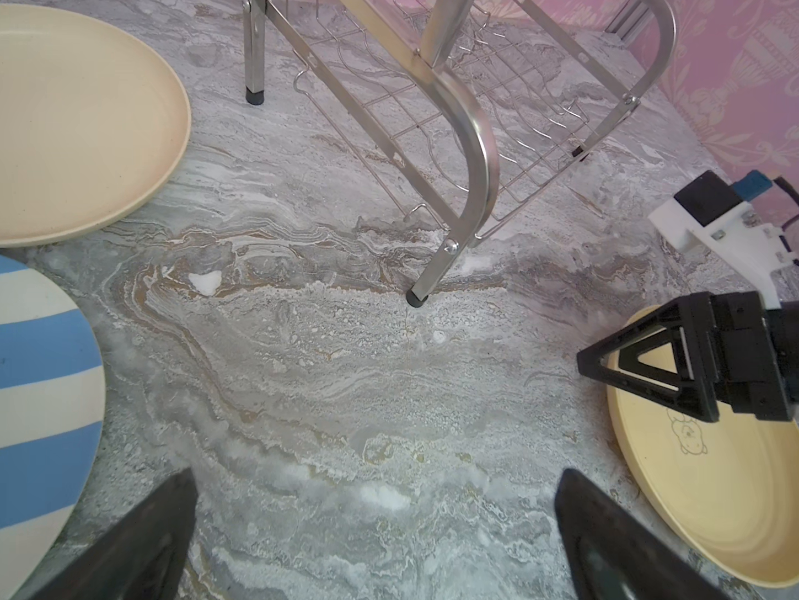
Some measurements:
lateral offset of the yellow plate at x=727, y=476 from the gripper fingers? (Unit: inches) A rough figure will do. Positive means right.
12
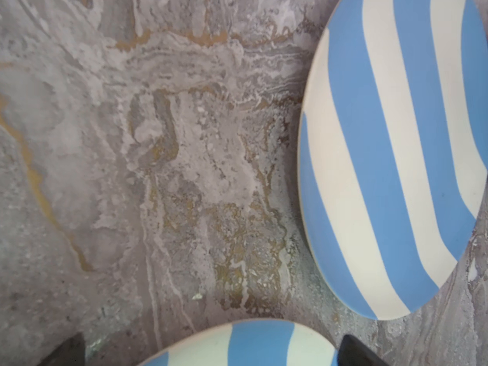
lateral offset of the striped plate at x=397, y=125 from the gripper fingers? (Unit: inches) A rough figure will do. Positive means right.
5
